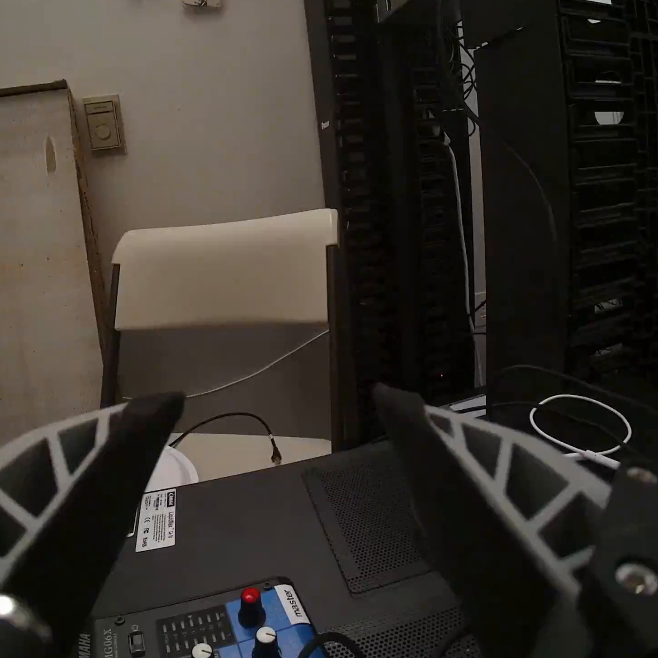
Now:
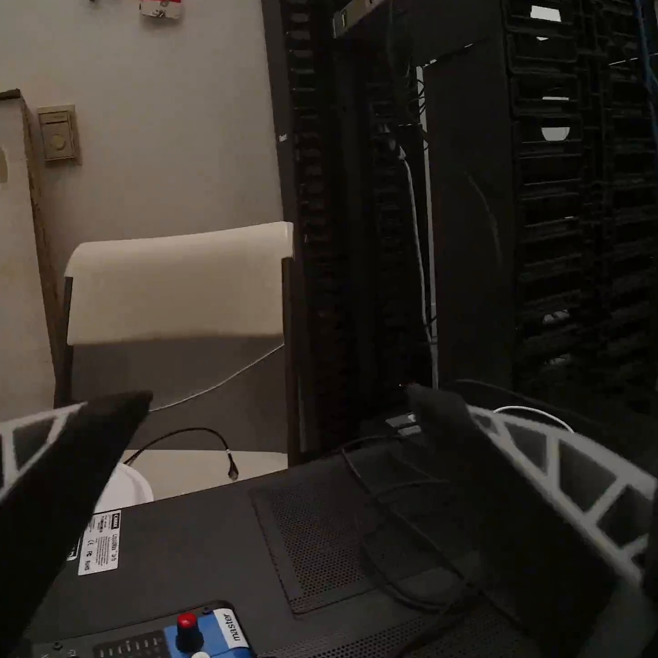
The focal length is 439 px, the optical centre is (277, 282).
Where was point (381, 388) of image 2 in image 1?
[422, 378]
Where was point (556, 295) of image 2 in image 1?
[610, 283]
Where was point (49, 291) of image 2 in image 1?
[96, 278]
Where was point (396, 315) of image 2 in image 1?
[439, 304]
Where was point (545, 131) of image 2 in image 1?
[598, 115]
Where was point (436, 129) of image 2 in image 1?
[487, 113]
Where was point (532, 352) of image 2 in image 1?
[585, 340]
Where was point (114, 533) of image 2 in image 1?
[170, 511]
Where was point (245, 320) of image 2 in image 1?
[290, 307]
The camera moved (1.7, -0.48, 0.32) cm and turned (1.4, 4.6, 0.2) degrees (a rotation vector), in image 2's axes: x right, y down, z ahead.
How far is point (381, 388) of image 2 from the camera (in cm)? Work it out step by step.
In image 1: (422, 378)
Lens distortion: small
Without the rotation = (422, 378) rotated by (-1.4, -4.6, -0.2) degrees = (385, 387)
Parallax in x = 385 − 381 = 4 px, too small to triangulate
Estimated depth ≈ 122.0 cm
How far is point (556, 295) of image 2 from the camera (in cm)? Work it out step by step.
In image 1: (610, 283)
Lens distortion: too large to triangulate
Estimated depth ≈ 48.8 cm
